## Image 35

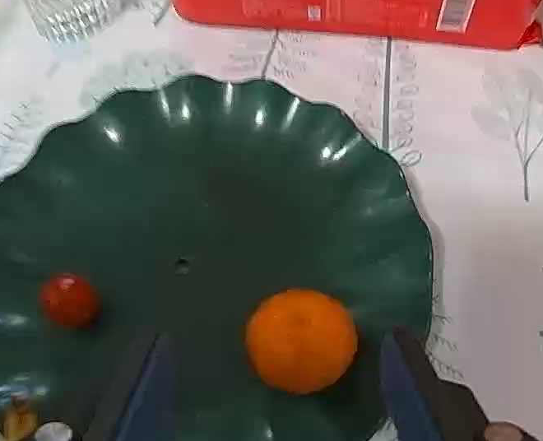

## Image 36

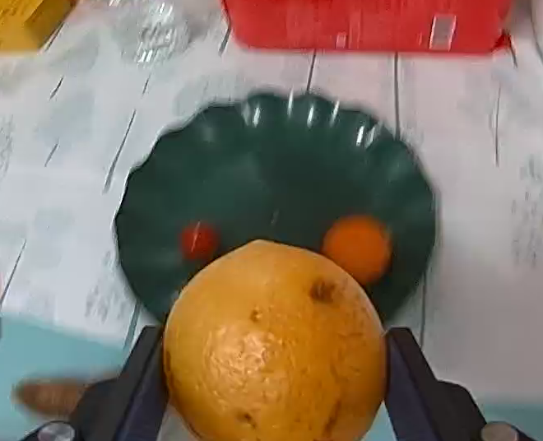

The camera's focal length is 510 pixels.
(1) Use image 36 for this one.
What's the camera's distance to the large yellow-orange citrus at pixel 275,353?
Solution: Approximately 9.7 centimeters
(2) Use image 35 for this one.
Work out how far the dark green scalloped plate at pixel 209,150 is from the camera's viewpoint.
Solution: Approximately 29.0 centimeters
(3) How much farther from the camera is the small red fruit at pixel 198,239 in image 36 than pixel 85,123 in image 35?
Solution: 7.6 centimeters
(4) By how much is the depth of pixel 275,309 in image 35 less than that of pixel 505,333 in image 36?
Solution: 11.8 centimeters
